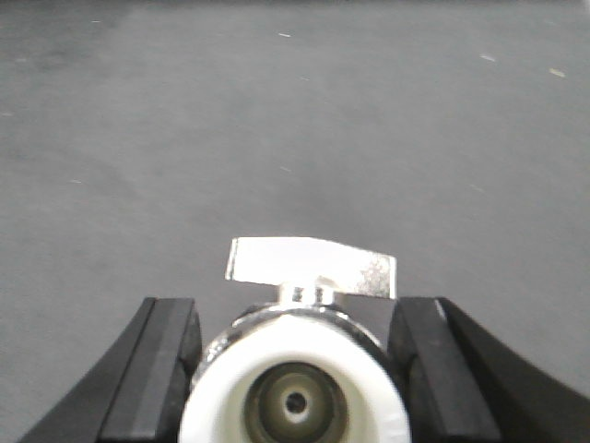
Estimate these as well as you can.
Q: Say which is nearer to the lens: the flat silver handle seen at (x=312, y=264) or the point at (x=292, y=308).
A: the point at (x=292, y=308)
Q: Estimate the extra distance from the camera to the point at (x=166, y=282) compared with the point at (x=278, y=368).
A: 0.389 m
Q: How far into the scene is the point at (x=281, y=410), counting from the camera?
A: 0.105 m
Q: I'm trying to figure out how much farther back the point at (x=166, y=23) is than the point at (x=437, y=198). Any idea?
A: 0.207 m
